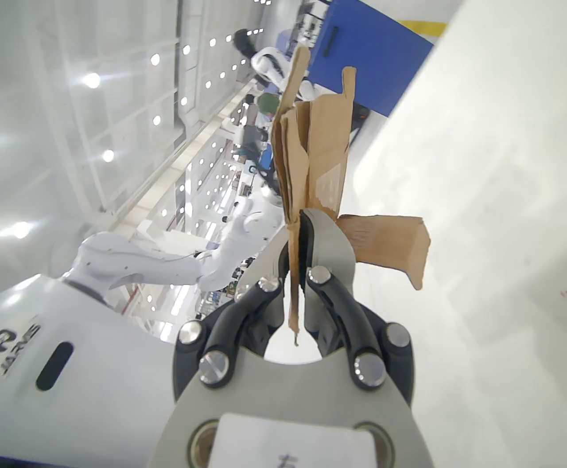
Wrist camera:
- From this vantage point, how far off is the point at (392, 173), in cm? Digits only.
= 42.7
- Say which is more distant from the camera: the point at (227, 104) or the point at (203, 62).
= point at (227, 104)
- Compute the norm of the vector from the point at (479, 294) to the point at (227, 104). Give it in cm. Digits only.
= 729.4
